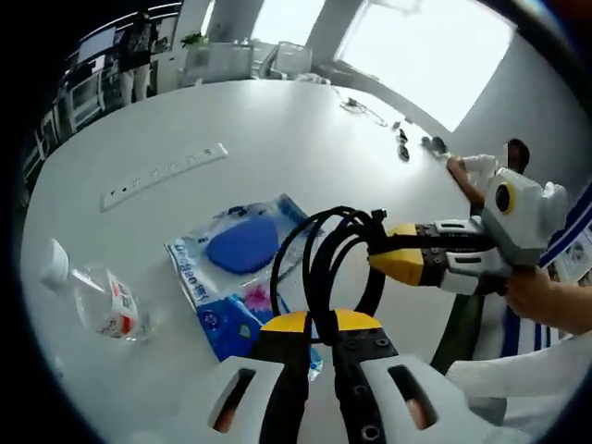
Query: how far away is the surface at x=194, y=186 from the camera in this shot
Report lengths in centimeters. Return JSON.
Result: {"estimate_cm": 29.6}
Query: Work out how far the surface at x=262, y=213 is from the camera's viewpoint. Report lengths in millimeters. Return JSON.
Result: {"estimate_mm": 301}
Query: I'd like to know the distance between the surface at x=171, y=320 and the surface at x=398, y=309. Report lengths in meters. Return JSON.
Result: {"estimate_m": 0.337}
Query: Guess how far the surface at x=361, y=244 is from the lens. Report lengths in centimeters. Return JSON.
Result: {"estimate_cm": 34.4}
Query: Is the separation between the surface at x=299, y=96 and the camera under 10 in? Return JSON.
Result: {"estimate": false}
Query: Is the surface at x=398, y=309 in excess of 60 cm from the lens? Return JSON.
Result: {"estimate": false}
